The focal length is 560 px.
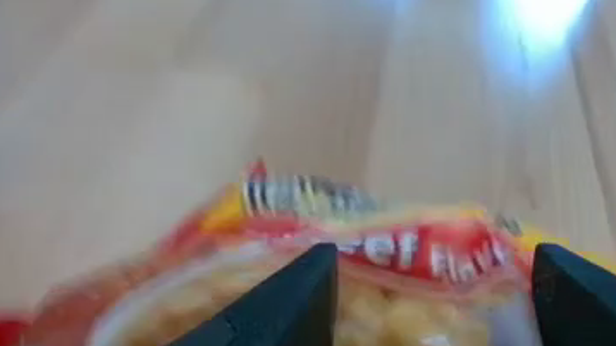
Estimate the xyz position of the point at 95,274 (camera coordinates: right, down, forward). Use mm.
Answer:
(-64, 31, 181)

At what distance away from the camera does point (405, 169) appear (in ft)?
0.711

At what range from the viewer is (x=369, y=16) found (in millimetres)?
292

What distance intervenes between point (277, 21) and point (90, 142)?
112 mm

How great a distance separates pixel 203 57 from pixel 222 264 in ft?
0.518

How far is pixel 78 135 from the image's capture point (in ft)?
0.729

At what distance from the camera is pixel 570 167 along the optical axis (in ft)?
0.727

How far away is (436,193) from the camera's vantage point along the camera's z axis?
209mm

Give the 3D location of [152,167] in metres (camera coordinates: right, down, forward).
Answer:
(-0.056, -0.002, 0.212)

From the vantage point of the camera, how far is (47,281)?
179 mm

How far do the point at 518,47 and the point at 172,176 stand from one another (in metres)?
0.187

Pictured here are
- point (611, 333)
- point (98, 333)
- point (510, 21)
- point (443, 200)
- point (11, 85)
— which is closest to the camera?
point (611, 333)

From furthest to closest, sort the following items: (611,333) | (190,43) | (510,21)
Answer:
(510,21) → (190,43) → (611,333)

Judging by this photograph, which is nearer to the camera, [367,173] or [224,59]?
[367,173]

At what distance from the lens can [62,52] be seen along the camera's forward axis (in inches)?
10.11

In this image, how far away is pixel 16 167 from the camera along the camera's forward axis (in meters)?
0.210

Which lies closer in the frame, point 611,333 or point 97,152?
point 611,333

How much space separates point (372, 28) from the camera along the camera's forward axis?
0.284 m

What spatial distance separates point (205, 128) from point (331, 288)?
0.475 ft

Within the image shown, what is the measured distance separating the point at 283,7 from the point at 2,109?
0.447 ft

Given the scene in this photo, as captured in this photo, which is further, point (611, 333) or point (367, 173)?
point (367, 173)

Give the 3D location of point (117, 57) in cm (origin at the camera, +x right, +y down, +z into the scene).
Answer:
(-8.2, -5.1, 25.6)

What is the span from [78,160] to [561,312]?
17.9 centimetres
